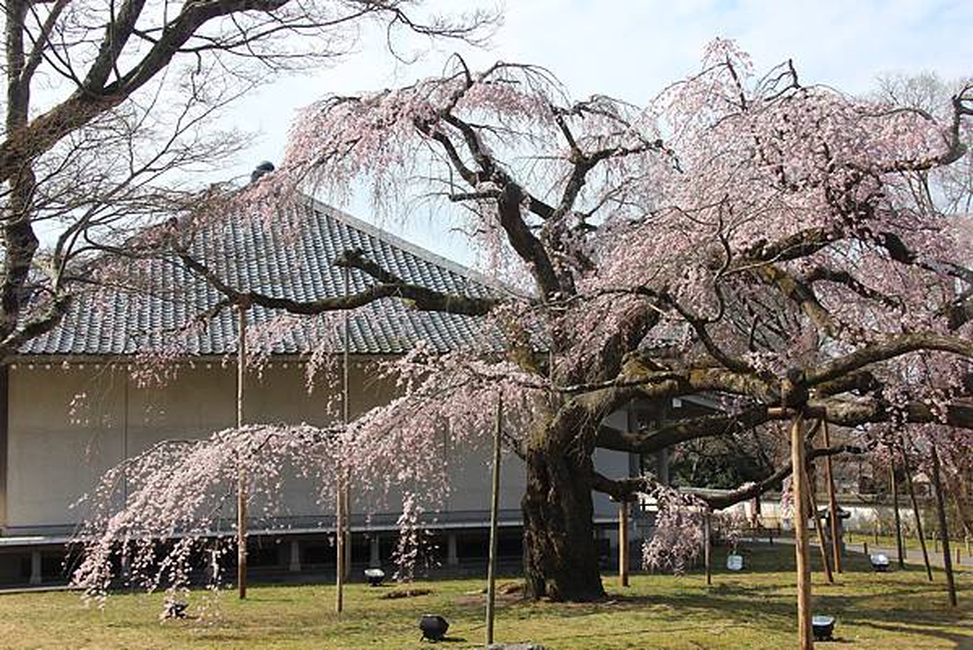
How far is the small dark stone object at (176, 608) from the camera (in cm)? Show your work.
Edge pixels: (163, 608), (187, 608)
True size ≈ 28.0 cm
Size in the image = 187 − 163 = 24 px
Focal length ≈ 1060 px
Distance = focal length × true size ÷ size in the image = 1060 × 28.0 ÷ 24 = 1236.7 cm
